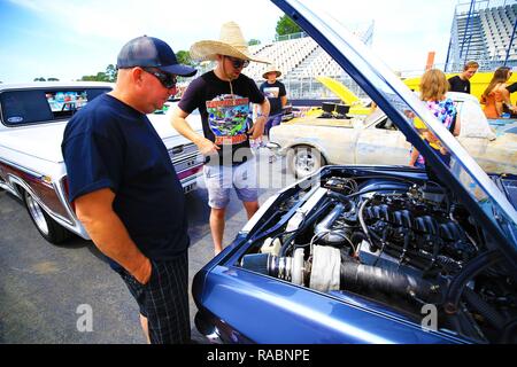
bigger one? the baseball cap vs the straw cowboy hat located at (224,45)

Larger one: the straw cowboy hat.

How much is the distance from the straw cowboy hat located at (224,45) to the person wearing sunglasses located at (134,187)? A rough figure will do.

They're about 109 centimetres apart.

